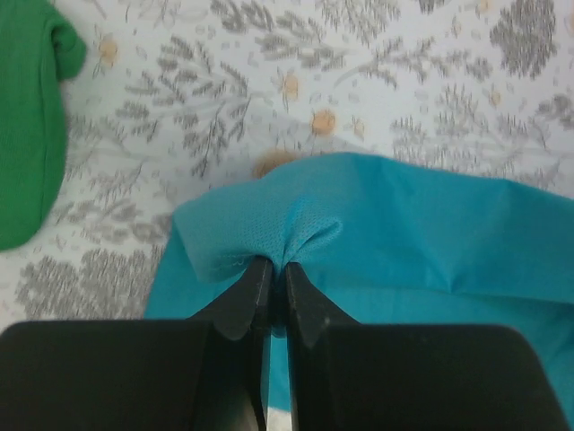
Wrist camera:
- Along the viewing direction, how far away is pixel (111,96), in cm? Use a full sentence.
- In this image, the depth of pixel (111,96) is roughly 26cm.
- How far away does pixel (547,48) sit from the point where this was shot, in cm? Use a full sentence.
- In camera coordinates, pixel (547,48) has a depth of 28cm.
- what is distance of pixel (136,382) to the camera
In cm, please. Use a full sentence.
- In this image, the depth of pixel (136,382) is roughly 3cm.
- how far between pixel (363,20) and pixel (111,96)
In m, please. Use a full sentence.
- distance from pixel (363,20) to pixel (111,96) is roughly 0.20m
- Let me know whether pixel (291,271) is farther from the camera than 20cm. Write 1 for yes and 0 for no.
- 0
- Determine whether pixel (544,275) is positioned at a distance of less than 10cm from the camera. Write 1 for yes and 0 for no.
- 0
